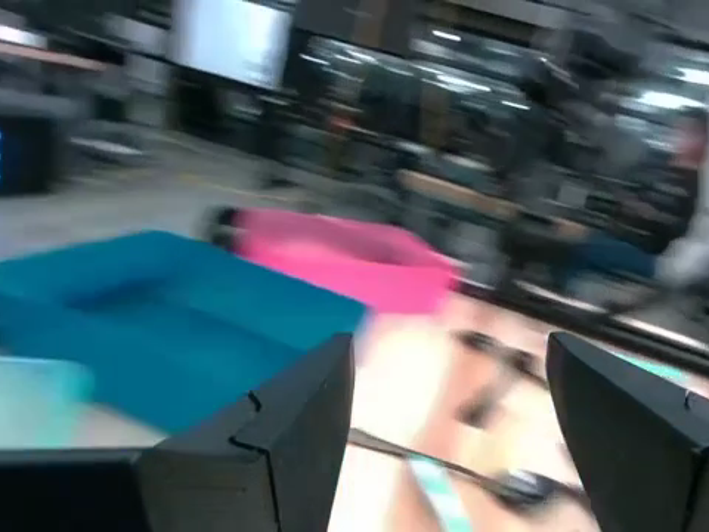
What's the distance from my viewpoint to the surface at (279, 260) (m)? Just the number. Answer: 0.546
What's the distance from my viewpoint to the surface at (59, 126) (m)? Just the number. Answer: 3.172
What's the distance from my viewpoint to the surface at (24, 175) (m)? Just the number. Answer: 3.081
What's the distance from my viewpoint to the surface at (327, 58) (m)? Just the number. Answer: 4.635
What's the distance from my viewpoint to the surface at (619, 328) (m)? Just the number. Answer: 0.713
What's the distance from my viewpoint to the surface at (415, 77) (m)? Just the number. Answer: 4.452
